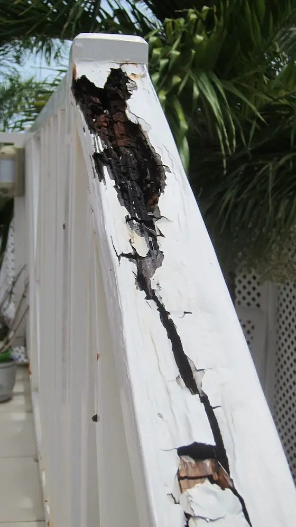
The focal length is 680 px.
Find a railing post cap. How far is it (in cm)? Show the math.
Location: (109, 48)
Opposite edges: (72, 47), (147, 50)
Size in pixels = √((147 − 72)² + (50 − 47)²) = 75 px
Physical size ≈ 10.5 cm
Distance = focal length × physical size / size in pixels = 680 × 10.5 / 75 = 95.2 cm
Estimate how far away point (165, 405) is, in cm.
68.5
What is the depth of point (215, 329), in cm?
73.1
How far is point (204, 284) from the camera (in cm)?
76.2
